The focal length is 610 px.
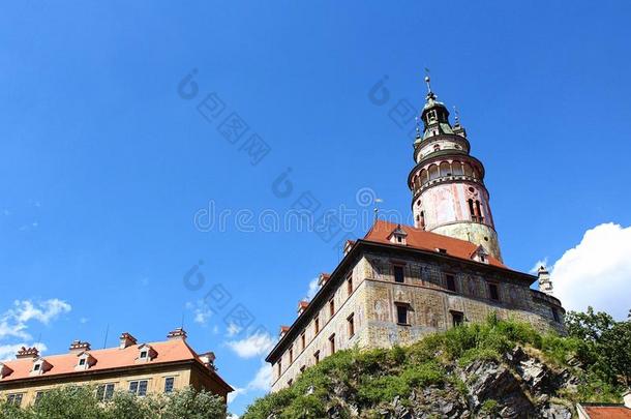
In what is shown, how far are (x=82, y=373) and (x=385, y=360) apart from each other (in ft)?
91.1

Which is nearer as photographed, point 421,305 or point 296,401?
point 296,401

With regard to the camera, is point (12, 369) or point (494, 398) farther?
point (12, 369)

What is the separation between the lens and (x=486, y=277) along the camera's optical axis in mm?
41125

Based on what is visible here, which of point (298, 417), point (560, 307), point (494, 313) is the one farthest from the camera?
point (560, 307)

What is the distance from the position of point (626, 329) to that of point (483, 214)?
15.2 meters

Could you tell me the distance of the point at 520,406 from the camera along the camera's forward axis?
102 ft

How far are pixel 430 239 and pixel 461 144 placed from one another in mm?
15972

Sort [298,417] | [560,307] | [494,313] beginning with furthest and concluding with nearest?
[560,307], [494,313], [298,417]

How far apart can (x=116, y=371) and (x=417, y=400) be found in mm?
27580

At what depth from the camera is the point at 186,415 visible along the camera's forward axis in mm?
35438

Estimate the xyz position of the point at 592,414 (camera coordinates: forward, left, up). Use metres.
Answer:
(27.16, -12.29, -9.10)

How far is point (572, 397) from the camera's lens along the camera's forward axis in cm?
3200

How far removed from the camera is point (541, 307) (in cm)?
4309

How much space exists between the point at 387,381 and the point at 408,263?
30.1 feet

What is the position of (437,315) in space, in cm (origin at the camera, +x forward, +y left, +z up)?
(3753, -746, -648)

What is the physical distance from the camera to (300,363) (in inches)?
1756

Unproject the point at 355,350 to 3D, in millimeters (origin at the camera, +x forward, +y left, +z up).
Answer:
(34500, -2248, -7941)

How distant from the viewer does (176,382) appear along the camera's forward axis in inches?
1841

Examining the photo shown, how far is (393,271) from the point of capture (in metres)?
38.2

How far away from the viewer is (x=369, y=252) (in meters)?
38.1

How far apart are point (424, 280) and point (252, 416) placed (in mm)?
13398

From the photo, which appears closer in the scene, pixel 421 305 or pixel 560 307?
pixel 421 305
